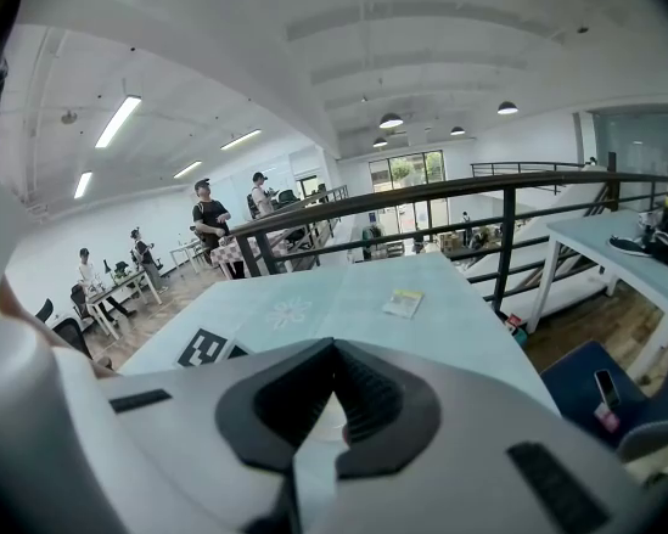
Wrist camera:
In the real scene, the point at 441,164 and the point at 462,327 are separated by 662.7 centimetres, point to point.
The distance separating the point at 459,363 and the point at 355,267 is roughly 52.1 centimetres.
Relative to the camera, the point at 355,267 is deeper than the point at 462,327 by 40.2 centimetres.
The real-world distance between the point at 445,136 and the point at 489,159 is approximately 165.5 centimetres.
The distance from the camera to the point at 459,363 is 28.6 centimetres.
The range offset of the point at 489,159 beyond the point at 299,321 is 379.8 centimetres.
The distance between the camera and the point at 445,136 comes out to 466.2 centimetres.
The point at 441,164 appears at a camera distance of 498.7 centimetres.
